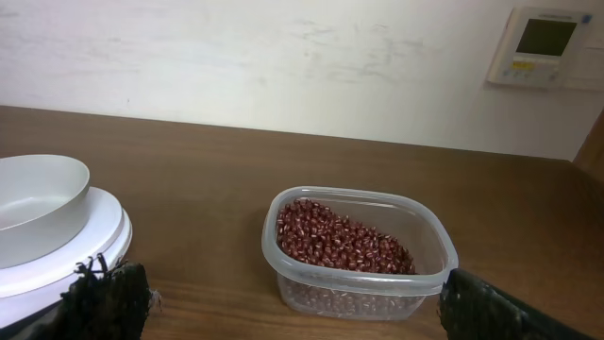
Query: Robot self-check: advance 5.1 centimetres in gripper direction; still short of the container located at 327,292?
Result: yes
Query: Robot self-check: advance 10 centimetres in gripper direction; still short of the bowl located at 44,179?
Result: yes
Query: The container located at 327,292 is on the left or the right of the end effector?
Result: right
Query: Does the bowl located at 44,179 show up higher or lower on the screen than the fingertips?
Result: higher
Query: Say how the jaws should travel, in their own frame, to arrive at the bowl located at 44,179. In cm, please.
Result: left: 25.8, down: 6.6, forward: 20.0
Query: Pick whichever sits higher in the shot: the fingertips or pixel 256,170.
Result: pixel 256,170
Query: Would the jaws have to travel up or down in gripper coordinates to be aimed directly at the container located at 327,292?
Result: down
